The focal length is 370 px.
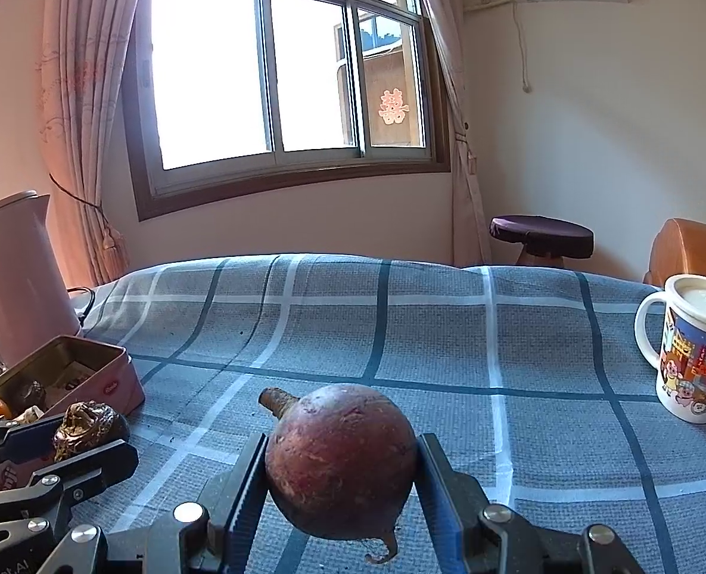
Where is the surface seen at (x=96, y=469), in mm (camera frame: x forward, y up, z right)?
(109, -70, -106)

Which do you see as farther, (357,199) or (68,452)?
(357,199)

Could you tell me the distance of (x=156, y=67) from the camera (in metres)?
1.048

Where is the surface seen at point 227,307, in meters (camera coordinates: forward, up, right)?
(0.407, -0.021, -0.145)

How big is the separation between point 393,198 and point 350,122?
470 millimetres

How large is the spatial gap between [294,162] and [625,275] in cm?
205.2

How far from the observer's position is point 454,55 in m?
1.903

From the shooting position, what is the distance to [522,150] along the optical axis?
214.9 cm

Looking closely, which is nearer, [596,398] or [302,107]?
[596,398]

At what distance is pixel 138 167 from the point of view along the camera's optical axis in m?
1.035

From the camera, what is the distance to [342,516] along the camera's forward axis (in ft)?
0.262

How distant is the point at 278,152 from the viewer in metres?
1.483

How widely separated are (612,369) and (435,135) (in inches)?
85.70

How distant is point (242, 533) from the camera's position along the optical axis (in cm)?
6.9

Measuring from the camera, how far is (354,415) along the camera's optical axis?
9.3cm

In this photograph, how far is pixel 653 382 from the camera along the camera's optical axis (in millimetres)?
244

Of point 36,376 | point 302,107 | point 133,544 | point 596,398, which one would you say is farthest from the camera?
point 302,107

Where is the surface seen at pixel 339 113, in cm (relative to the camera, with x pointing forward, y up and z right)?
(173.2, 89.8, -6.2)

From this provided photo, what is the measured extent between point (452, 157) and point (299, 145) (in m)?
1.091

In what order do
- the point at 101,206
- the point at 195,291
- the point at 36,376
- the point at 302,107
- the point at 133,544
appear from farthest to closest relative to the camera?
the point at 302,107 → the point at 101,206 → the point at 195,291 → the point at 36,376 → the point at 133,544

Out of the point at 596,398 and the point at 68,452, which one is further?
the point at 596,398

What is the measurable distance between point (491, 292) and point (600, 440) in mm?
171

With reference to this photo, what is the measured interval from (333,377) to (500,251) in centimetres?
228.2
